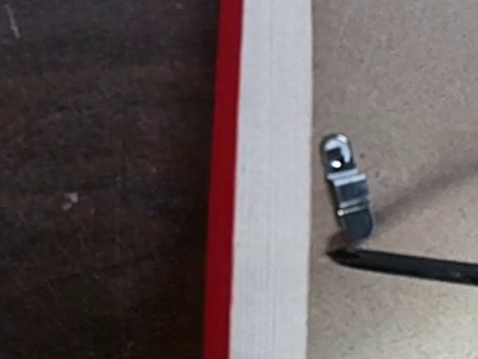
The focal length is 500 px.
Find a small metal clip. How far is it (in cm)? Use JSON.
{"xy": [348, 184], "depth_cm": 11.0}
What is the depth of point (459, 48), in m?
0.129
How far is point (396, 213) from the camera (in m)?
0.113
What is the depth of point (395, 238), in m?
0.112
